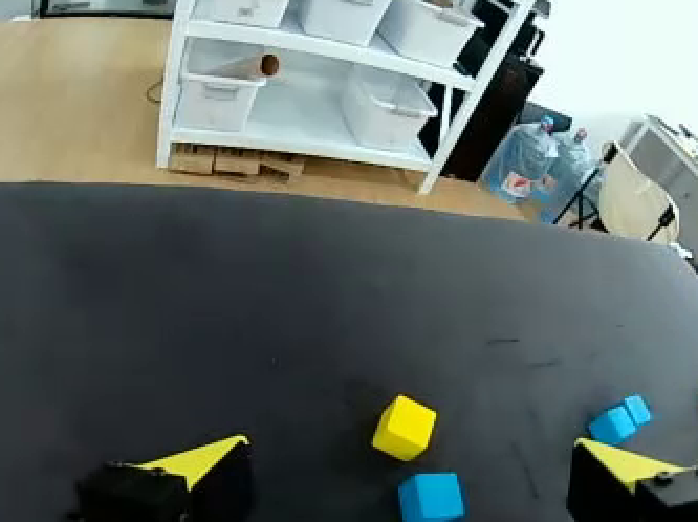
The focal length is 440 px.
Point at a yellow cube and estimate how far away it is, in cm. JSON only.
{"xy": [403, 426], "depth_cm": 27.7}
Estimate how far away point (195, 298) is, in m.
0.31
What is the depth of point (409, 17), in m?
1.30
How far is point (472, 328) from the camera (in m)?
0.41
